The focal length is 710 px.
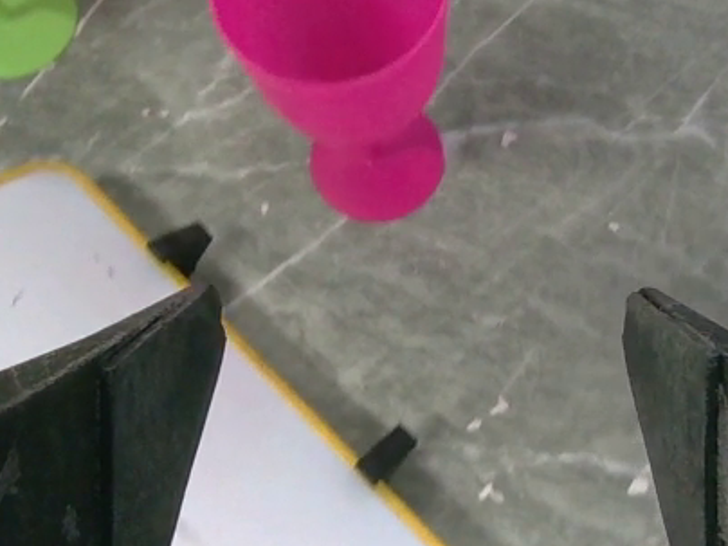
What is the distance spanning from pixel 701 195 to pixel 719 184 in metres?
0.013

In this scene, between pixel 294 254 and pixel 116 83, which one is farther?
pixel 116 83

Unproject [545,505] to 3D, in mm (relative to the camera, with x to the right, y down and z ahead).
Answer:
(89, 113, 348)

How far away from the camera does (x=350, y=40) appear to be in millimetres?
310

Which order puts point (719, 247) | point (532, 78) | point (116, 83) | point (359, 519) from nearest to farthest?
point (359, 519)
point (719, 247)
point (532, 78)
point (116, 83)

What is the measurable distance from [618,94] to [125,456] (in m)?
0.359

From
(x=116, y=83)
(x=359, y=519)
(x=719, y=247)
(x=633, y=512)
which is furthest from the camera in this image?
(x=116, y=83)

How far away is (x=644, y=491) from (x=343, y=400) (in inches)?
6.14

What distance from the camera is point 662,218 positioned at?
371 mm

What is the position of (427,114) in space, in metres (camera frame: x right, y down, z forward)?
(0.037, -0.091, 0.400)

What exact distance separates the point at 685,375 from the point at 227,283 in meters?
0.307

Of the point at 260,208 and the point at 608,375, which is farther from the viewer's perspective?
the point at 260,208

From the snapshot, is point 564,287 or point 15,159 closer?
point 564,287

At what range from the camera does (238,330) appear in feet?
1.257

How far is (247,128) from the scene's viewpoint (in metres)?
0.409

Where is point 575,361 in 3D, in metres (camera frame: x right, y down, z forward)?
(0.109, 0.046, 0.361)

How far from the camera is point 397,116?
0.266 metres

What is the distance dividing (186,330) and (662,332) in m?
0.084

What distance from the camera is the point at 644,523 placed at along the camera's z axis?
340 millimetres

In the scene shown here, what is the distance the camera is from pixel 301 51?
0.977ft

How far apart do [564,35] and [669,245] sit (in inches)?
5.49

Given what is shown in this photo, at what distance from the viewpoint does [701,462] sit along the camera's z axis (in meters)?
0.102

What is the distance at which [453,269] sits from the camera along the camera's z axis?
0.378 meters
